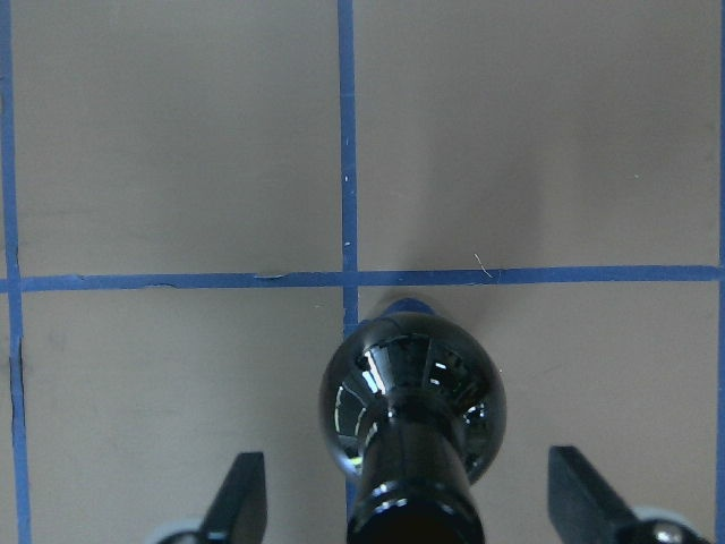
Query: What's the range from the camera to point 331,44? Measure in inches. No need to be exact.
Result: 14
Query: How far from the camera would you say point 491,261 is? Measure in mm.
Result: 346
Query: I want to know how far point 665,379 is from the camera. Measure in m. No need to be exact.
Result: 0.34
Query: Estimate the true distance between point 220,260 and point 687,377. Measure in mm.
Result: 319
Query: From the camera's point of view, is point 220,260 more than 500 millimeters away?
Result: Nope.
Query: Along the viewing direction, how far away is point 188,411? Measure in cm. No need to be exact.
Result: 37
